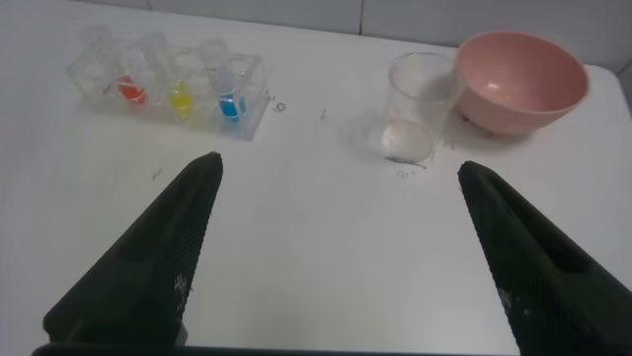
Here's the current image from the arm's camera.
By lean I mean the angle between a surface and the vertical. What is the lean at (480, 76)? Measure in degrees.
36
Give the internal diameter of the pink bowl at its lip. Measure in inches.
5.6
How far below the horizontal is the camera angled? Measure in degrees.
57
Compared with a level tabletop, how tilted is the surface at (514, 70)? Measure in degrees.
58
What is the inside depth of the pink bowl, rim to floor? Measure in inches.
2.6
